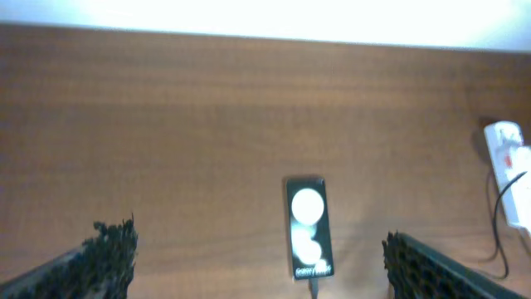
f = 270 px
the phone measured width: 7.0cm
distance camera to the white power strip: 50.9cm
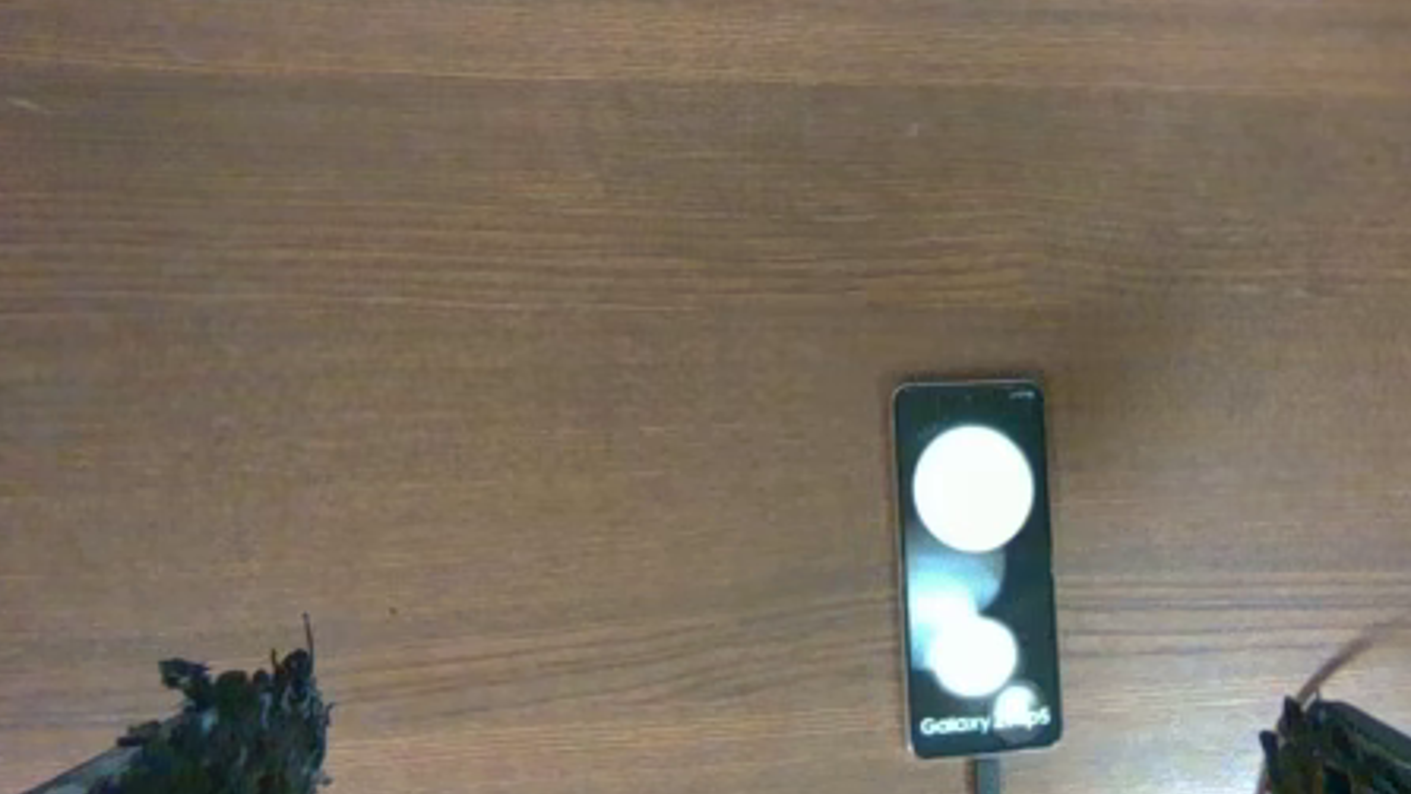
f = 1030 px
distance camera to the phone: 45.5cm
